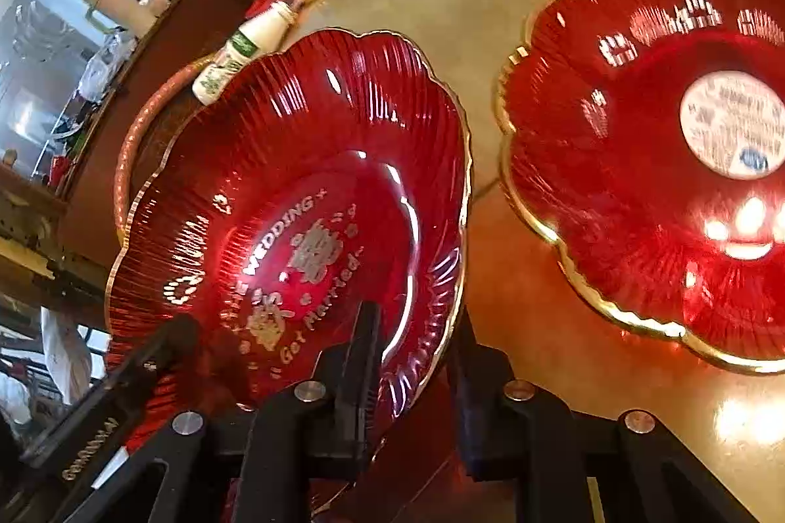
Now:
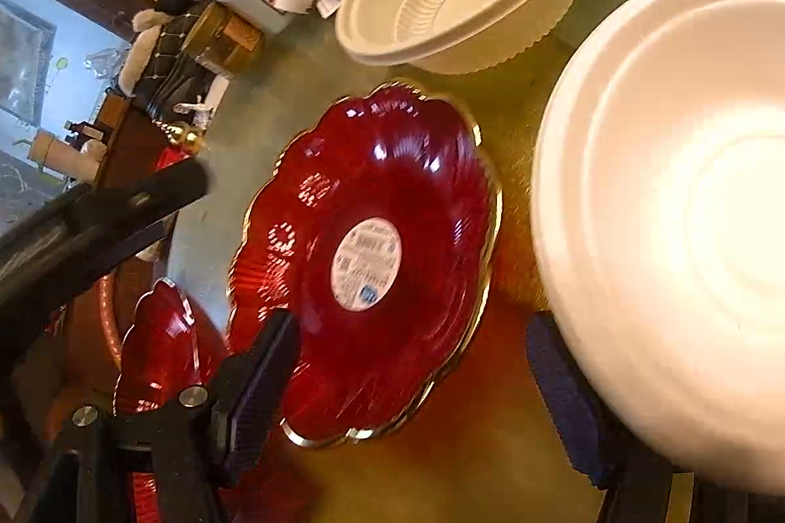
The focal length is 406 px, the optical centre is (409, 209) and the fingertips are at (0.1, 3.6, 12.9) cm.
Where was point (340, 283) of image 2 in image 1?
[701, 138]
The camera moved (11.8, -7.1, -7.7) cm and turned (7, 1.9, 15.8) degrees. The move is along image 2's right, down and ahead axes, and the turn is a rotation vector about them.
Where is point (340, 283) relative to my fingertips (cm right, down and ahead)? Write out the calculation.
In image 1: (701, 138)
Lens distortion: too large to triangulate
Estimated depth: about 19.1 cm
Right of the camera = (x - centre x) * depth / focal length = (340 - 409) * 19.1 / 406 = -3.2 cm
Down from the camera = (y - centre y) * depth / focal length = (283 - 209) * 19.1 / 406 = 3.5 cm
Offset = (right, down, depth) - fingertips = (-3.2, 3.5, 19.1) - (0.1, 3.6, 12.9) = (-3.3, -0.1, 6.2) cm
Would the fingertips close on that exact spot? no
